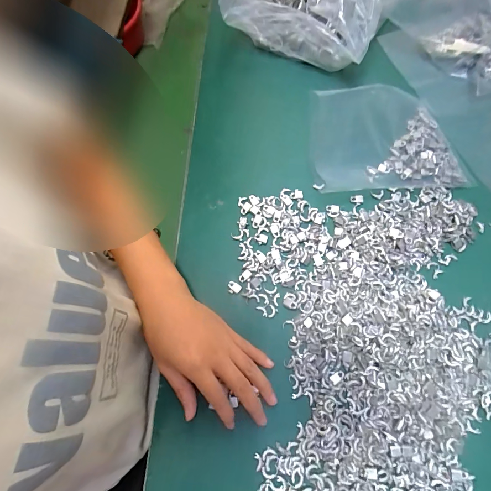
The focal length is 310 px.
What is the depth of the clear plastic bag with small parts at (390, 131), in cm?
38.3
